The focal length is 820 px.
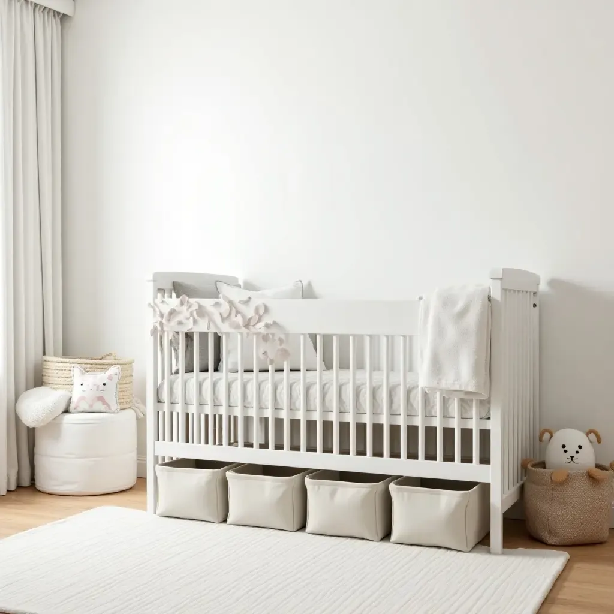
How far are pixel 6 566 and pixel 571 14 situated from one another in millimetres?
2615

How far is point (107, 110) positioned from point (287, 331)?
164 centimetres

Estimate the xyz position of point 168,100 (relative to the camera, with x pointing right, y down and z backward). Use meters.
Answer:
(-0.62, -0.92, -3.65)

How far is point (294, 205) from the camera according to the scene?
3404 mm

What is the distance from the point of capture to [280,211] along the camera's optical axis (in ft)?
11.3

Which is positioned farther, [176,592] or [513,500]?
[513,500]

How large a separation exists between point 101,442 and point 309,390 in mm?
1093

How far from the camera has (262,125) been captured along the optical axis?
3461 mm

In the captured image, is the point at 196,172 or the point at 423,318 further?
the point at 196,172

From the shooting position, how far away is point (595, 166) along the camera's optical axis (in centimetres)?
289

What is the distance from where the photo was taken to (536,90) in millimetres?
2982

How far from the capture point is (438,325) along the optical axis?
8.26ft

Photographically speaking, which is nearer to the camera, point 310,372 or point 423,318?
point 423,318

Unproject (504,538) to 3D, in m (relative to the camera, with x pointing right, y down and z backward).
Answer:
(0.67, 0.78, -2.77)

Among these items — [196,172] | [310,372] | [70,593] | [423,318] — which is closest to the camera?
[70,593]

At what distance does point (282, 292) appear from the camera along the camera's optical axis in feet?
10.6

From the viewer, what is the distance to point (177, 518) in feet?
9.64

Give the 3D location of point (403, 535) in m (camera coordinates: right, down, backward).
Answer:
(0.30, 0.72, -2.58)

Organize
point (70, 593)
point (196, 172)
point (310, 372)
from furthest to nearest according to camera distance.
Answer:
point (196, 172)
point (310, 372)
point (70, 593)

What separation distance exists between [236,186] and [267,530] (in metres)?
1.49

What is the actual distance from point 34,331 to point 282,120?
146 centimetres

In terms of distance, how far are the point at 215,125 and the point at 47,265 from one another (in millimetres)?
999

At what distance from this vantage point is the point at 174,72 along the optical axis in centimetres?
363
